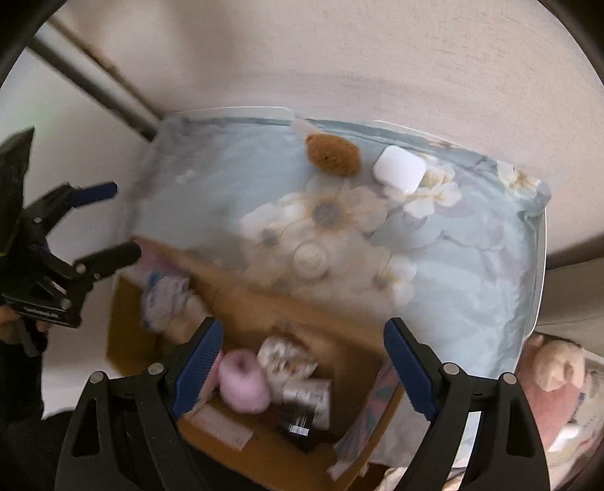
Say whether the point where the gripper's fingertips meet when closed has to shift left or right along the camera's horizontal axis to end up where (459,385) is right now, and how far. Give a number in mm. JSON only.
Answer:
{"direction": "right", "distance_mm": 54}

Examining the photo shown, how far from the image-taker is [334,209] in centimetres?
28.6

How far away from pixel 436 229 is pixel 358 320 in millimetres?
139

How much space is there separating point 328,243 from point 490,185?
22.2cm

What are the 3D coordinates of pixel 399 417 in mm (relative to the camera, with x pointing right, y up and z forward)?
(113, -186, 199)

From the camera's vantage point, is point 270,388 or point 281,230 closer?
point 270,388

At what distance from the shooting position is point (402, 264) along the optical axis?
243 millimetres

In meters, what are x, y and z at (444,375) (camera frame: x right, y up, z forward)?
(0.051, -0.043, 0.063)

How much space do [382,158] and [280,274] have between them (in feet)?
0.673

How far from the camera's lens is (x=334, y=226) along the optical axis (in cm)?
28.3

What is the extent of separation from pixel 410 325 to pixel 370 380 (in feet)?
0.257

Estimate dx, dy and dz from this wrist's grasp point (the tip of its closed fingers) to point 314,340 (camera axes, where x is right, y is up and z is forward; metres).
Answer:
(0.015, -0.063, 0.127)

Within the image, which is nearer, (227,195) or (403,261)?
(403,261)

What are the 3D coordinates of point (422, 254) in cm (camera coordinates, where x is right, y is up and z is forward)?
(13.6, 0.1, 23.3)

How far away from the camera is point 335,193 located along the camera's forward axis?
0.290 m

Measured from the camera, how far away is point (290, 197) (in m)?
0.310

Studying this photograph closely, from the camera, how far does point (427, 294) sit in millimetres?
222

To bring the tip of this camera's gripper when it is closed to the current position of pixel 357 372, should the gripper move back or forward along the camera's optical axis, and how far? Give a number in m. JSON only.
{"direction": "forward", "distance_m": 0.106}

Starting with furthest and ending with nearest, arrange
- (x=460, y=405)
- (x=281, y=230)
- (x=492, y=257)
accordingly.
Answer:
(x=281, y=230) > (x=492, y=257) > (x=460, y=405)

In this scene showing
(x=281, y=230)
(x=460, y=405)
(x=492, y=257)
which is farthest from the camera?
(x=281, y=230)

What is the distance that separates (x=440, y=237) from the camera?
226 millimetres

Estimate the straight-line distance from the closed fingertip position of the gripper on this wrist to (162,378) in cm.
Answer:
8.4

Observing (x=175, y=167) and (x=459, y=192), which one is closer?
(x=459, y=192)

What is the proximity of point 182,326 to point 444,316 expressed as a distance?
1.032ft

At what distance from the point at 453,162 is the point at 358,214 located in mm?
147

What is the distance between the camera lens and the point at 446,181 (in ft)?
0.755

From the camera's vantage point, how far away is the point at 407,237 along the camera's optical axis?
246 mm
